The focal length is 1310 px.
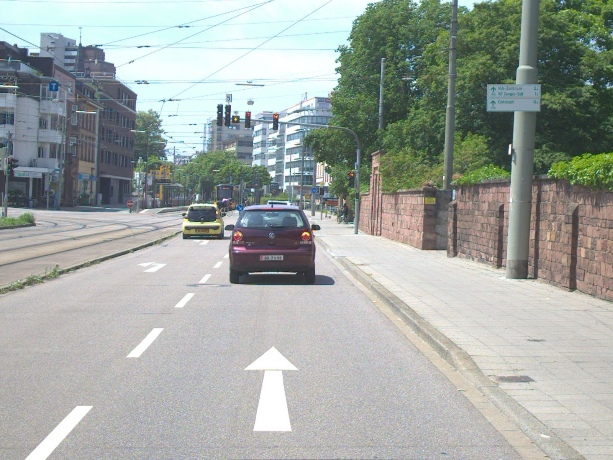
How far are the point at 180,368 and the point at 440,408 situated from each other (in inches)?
117

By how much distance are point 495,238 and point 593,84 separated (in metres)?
32.9

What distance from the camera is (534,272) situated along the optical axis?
24.6 meters

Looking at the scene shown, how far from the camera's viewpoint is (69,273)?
25816 mm

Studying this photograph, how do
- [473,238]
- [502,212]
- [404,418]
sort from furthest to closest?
[473,238] > [502,212] > [404,418]

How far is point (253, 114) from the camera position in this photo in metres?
65.4

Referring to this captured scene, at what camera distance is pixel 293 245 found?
23.7 meters

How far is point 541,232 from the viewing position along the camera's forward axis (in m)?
24.7

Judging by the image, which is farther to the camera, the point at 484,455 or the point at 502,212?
the point at 502,212

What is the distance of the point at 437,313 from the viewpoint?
659 inches

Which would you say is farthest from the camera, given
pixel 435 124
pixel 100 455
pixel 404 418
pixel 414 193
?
pixel 435 124

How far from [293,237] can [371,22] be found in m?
55.5

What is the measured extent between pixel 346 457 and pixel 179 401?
99.8 inches

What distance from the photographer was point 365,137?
7477 centimetres

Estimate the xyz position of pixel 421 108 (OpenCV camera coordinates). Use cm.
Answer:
(691, -729, 7914)

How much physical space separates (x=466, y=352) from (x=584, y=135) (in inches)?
2047

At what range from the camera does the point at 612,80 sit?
64628 mm

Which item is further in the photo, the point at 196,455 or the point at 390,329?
the point at 390,329

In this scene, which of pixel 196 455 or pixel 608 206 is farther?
pixel 608 206

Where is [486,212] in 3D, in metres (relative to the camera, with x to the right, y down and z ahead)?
(4.53, -0.43, 33.05)

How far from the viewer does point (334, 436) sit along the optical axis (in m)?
8.67

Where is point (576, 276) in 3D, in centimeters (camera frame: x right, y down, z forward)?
(447, 76, 2178)

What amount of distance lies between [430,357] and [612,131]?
52998mm
